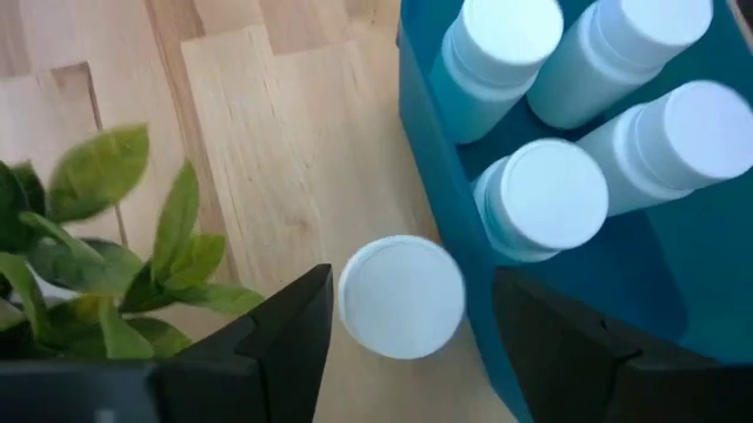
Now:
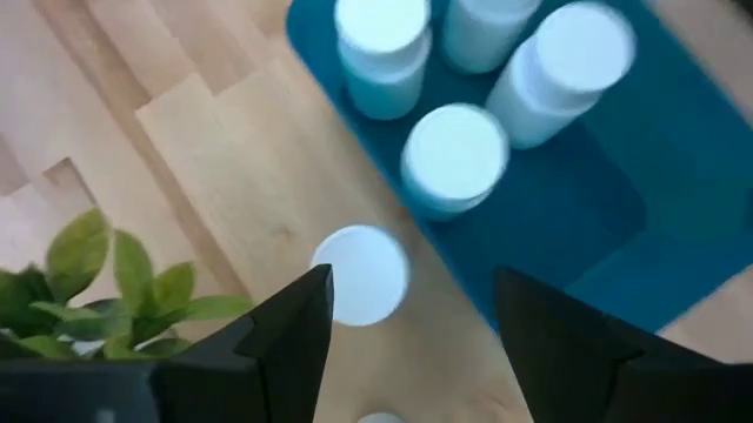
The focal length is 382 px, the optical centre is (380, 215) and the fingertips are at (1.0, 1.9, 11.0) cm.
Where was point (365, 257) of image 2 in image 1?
[419, 277]
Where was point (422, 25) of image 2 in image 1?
[553, 48]
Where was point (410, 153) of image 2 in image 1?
[501, 181]
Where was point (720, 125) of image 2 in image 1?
out of view
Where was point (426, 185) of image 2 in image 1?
[508, 221]
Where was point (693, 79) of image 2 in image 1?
out of view
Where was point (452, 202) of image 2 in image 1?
[528, 247]
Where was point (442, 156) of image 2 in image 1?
[539, 195]
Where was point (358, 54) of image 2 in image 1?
[468, 55]
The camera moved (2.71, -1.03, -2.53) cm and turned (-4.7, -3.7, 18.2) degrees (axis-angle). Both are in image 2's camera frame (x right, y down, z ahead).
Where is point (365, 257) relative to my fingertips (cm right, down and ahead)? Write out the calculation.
Match in image 1: (419, 277)
Lens distortion: small
Corrected for the turn = (419, 277) rotated by (4.7, 3.7, -18.2) degrees = (456, 227)
Shift in x = 456 - 365 = 91 px
Pixels from centre = 456 - 380 = 76 px
Depth = (focal length · move right - pixels from centre · move ahead) / shift = (382 · 2.71 - 76 · (-2.53)) / 91 = (1035.22 - (-192.28)) / 91 = 1227.5 / 91 = 13.5 cm
Right of the camera = (x - centre x) · depth / focal length = (365 - 380) · 13.5 / 382 = -0.5 cm
Down from the camera = (y - centre y) · depth / focal length = (257 - 215) · 13.5 / 382 = 1.5 cm
Offset = (right, down, depth) - fingertips = (-0.5, 1.5, 13.5) - (1.0, 1.9, 11.0) = (-1.5, -0.4, 2.5) cm
Is that point where the fingertips would close? no
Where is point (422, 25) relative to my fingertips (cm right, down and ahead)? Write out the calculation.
Match in image 1: (553, 48)
Lens distortion: small
Corrected for the turn = (553, 48) rotated by (4.7, 3.7, -18.2) degrees = (521, -50)
Shift in x = 521 - 422 = 99 px
Pixels from centre = 521 - 380 = 141 px
Depth = (focal length · move right - pixels from centre · move ahead) / shift = (382 · 2.71 - 141 · (-2.53)) / 99 = (1035.22 - (-356.73)) / 99 = 1391.95 / 99 = 14.1 cm
Right of the camera = (x - centre x) · depth / focal length = (422 - 380) · 14.1 / 382 = 1.6 cm
Down from the camera = (y - centre y) · depth / focal length = (25 - 215) · 14.1 / 382 = -7.0 cm
Offset = (right, down, depth) - fingertips = (1.6, -7.0, 14.1) - (1.0, 1.9, 11.0) = (0.6, -8.9, 3.1) cm
Is that point where the fingertips would close? no
